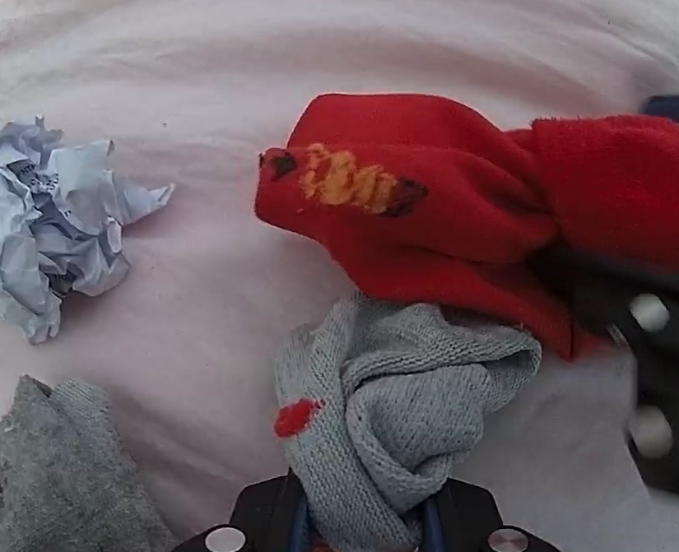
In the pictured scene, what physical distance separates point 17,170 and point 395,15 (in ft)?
0.41

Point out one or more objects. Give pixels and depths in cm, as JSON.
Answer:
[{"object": "grey sock", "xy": [392, 406], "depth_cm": 9.2}, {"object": "crumpled pale blue paper ball", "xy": [46, 225], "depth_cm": 12.3}]

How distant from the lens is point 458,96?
0.15 meters

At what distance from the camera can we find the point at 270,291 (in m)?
0.14

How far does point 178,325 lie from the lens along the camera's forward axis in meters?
0.14

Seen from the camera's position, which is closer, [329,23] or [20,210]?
[20,210]

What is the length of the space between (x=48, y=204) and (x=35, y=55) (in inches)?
4.19

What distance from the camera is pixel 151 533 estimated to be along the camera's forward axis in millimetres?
101

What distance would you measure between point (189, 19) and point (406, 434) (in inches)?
6.41

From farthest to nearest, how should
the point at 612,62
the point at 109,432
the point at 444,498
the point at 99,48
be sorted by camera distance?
the point at 99,48 > the point at 612,62 > the point at 109,432 > the point at 444,498

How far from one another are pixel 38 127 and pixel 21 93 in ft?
0.24

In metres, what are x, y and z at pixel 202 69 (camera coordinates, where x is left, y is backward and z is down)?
(0.048, -0.163, -0.073)

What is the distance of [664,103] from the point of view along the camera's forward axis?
13.0 cm

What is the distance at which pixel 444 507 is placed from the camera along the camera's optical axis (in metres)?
0.09

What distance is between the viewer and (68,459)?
0.09 meters

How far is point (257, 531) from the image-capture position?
81mm

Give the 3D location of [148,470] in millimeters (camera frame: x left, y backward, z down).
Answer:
(55, -128, 53)
